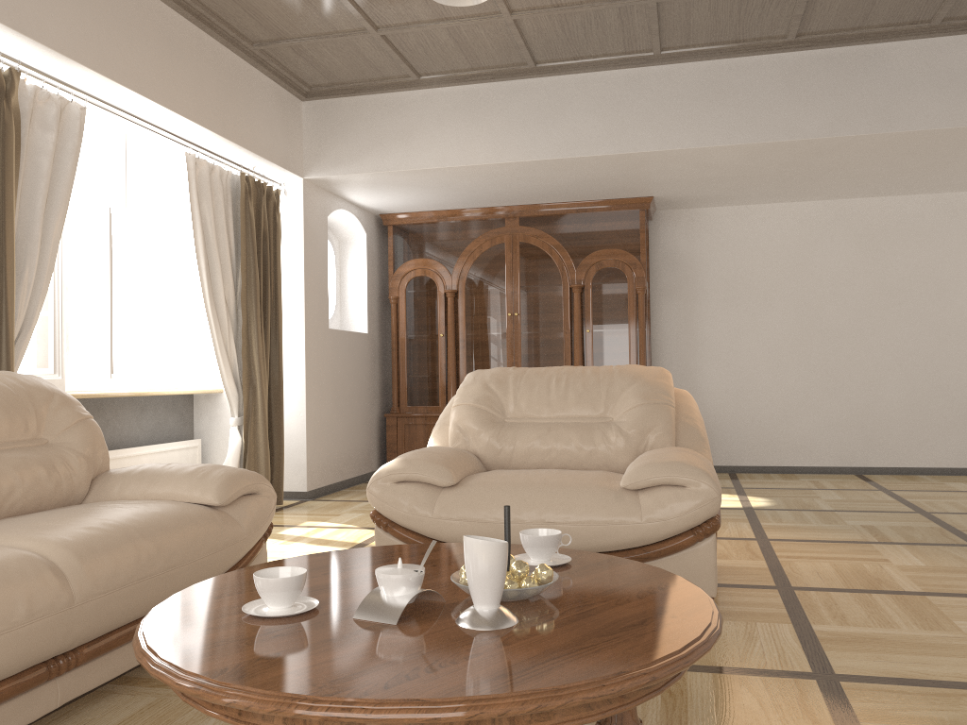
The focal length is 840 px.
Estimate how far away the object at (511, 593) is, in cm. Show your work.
Edge pixels: (450, 579), (558, 581)
Actual size ≈ 22.7 cm
Size in the image = √((558 − 450)² + (581 − 579)²) = 108 px
Distance from the camera = focal length × actual size / size in the image = 840 × 22.7 / 108 = 176.6 cm
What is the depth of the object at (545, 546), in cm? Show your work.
Edge pixels: (520, 539), (572, 539)
Actual size ≈ 12.7 cm
Size in the image = 572 − 520 = 52 px
Distance from the camera = focal length × actual size / size in the image = 840 × 12.7 / 52 = 205.2 cm
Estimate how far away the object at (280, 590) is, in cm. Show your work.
Edge pixels: (253, 579), (306, 579)
Actual size ≈ 10.5 cm
Size in the image = 306 − 253 = 53 px
Distance from the camera = focal length × actual size / size in the image = 840 × 10.5 / 53 = 166.4 cm
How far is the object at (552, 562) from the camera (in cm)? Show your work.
Edge pixels: (514, 559), (571, 559)
Actual size ≈ 14.2 cm
Size in the image = 571 − 514 = 57 px
Distance from the camera = focal length × actual size / size in the image = 840 × 14.2 / 57 = 209.3 cm
